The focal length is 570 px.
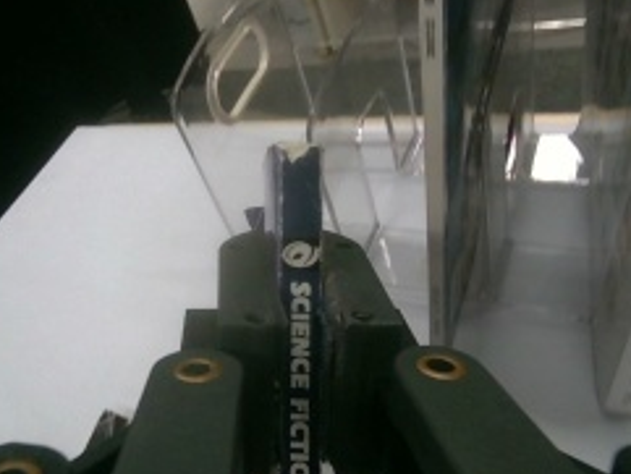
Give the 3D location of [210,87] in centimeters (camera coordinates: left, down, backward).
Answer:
(6.2, -8.8, -33.1)

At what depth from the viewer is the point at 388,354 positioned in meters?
0.08

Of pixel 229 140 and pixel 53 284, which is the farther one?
pixel 53 284

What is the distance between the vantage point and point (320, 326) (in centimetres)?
8.6

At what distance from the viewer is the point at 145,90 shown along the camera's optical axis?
1666mm

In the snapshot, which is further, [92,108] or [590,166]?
[92,108]

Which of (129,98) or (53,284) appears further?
(129,98)

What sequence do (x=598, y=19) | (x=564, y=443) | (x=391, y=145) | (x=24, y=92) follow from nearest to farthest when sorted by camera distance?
(x=564, y=443)
(x=598, y=19)
(x=391, y=145)
(x=24, y=92)

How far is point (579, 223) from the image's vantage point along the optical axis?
35.0cm

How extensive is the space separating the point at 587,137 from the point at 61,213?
0.43m

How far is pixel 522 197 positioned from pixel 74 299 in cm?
32.7

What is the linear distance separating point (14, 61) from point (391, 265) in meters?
1.40

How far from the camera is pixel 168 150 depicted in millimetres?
531

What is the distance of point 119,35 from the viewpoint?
1.54m

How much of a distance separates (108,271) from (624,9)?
365 mm

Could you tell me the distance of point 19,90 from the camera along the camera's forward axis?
55.56 inches

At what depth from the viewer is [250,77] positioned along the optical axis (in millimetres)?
401

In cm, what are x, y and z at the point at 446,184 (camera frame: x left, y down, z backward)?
(-4.6, -1.9, -21.3)

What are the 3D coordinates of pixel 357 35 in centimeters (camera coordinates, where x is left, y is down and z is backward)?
(-2.4, -12.4, -35.7)

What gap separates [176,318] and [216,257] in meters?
0.06

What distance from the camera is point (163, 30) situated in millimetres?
1534

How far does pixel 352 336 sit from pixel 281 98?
0.38 metres

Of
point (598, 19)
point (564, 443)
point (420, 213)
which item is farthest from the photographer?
point (420, 213)
